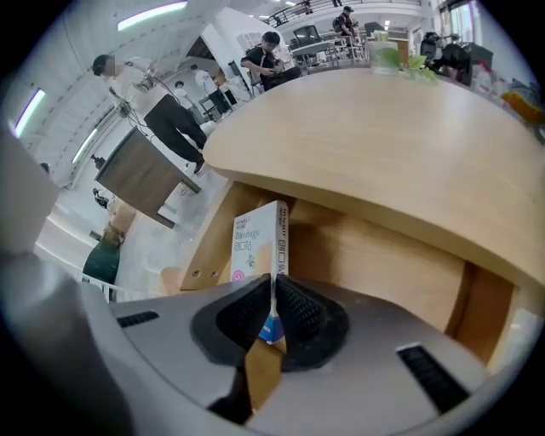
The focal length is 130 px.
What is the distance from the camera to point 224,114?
3.063 metres

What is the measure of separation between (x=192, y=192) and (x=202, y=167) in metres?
0.393

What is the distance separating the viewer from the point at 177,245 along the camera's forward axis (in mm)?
858

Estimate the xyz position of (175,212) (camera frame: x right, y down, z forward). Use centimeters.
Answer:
(-101.0, 1.0, 113.3)

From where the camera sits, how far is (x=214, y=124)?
7.075 feet

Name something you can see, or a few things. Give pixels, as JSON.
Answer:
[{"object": "box", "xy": [255, 238]}]

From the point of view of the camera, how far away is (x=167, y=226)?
1.063 m

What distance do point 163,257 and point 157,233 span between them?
0.410 metres

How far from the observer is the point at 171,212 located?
3.859 ft

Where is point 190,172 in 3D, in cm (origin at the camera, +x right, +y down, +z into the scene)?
(-115.3, -54.0, 154.8)

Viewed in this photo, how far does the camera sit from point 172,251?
2.787 feet

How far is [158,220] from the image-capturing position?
0.888m

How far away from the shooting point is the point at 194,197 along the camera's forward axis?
43.63 inches
